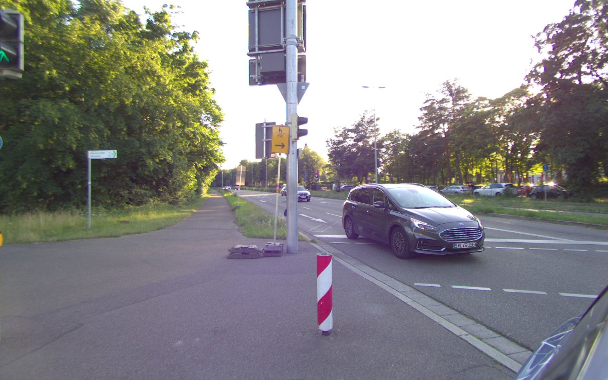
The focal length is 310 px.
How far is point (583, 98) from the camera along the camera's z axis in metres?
23.8

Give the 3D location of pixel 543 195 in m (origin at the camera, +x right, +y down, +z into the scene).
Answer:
(23.59, 0.84, 30.48)

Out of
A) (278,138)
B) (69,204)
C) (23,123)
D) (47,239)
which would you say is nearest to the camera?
(278,138)

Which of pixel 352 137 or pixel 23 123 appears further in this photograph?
pixel 352 137

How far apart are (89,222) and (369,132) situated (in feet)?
167

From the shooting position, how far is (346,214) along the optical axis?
10.0 m

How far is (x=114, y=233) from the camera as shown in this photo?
31.2 ft

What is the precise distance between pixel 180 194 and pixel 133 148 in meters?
7.83

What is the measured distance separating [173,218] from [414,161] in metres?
64.0

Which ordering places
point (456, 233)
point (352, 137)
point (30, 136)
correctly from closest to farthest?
1. point (456, 233)
2. point (30, 136)
3. point (352, 137)

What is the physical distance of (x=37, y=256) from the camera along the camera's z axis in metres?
6.83

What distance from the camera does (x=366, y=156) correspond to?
61.4m

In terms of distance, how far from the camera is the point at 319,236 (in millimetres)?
10012

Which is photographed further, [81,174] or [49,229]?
[81,174]

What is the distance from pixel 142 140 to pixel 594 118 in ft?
99.3

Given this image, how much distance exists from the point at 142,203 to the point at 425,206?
724 inches

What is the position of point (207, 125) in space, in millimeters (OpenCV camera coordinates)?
(-8413, -5355, 28644)

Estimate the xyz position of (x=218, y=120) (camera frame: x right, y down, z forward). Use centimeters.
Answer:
(-746, -576, 2867)

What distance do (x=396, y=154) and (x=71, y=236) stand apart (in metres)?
72.2

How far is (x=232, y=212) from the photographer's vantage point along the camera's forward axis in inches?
765

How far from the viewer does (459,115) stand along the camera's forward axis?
5633cm

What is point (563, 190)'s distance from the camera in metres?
28.6

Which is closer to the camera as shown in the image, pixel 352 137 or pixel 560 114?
pixel 560 114
